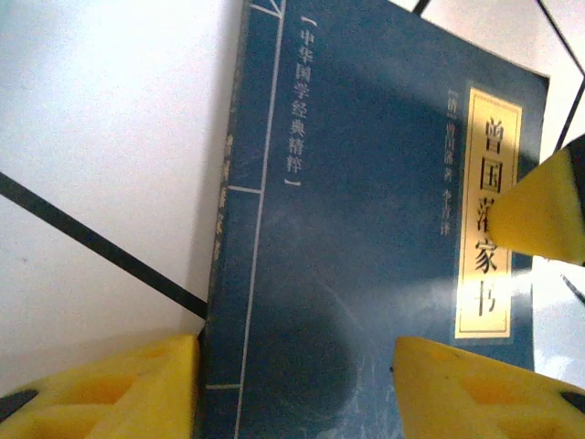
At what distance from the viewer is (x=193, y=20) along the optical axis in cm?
9.5

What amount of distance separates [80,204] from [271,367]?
0.061 meters

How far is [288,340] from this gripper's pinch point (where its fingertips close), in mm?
4

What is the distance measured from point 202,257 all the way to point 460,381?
0.214ft

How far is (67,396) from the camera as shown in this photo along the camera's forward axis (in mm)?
63

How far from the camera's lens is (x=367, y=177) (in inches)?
4.27

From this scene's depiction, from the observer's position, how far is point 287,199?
97 millimetres

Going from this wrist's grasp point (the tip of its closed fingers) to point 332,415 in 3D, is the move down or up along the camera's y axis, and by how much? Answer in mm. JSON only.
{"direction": "down", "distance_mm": 20}

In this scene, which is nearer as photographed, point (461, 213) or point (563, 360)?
point (461, 213)

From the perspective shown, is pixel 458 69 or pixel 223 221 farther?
pixel 458 69

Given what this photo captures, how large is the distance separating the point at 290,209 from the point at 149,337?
1.87 inches

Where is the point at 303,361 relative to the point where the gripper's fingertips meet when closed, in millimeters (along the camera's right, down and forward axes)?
(2, 4, 4)

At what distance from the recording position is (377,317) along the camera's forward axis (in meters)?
0.108

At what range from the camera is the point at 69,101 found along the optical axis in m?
0.082

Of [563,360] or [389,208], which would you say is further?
[563,360]

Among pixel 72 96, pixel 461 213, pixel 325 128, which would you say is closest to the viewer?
pixel 72 96

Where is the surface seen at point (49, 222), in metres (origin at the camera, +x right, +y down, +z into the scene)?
(-0.054, 0.000, 0.080)

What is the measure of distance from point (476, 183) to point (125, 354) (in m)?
0.123

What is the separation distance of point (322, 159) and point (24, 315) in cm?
8.0

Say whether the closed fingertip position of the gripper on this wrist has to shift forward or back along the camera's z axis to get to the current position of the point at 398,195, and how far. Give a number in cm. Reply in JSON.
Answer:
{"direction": "forward", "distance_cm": 2.0}

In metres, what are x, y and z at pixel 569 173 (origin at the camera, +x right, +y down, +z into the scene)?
(0.078, -0.014, 0.101)

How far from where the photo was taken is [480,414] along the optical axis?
0.190 ft

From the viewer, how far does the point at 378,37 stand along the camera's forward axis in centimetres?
11.2

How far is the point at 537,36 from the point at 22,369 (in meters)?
0.227

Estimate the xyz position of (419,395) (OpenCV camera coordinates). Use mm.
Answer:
(28, 38, 78)

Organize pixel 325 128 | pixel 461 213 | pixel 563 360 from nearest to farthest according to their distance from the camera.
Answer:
pixel 325 128 < pixel 461 213 < pixel 563 360

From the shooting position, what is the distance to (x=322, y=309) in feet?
0.329
